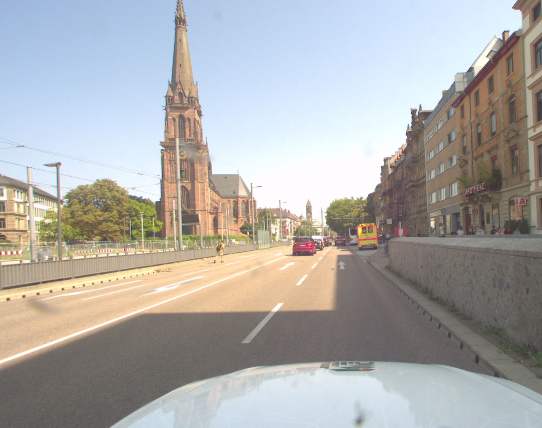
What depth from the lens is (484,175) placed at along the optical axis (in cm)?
2443

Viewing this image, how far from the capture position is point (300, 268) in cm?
1686

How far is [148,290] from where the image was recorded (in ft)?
38.4

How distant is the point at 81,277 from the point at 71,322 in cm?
994

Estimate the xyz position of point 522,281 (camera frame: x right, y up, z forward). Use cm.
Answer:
(296, -77, 334)

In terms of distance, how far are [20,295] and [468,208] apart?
33864 millimetres

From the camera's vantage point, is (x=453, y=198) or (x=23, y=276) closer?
(x=23, y=276)

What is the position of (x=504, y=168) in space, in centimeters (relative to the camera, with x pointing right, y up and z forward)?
(1824, 364, 2297)

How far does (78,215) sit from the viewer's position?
91919mm

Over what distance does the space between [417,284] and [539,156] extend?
1822 cm

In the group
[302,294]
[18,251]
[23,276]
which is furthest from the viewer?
[18,251]

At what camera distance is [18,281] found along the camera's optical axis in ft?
44.4

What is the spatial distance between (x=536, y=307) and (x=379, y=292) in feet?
18.3

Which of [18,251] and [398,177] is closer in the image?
[18,251]

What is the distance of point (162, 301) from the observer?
9165 millimetres

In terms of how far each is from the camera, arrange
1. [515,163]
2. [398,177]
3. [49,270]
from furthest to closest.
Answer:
[398,177]
[515,163]
[49,270]

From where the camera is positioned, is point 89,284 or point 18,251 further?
point 18,251

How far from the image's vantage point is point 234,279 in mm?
12908

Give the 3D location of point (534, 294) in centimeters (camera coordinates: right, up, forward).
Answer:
(293, -87, 311)

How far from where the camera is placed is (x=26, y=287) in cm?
1356

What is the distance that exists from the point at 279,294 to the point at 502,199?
76.8 feet

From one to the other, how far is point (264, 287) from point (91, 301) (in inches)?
184

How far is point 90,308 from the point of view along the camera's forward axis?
358 inches
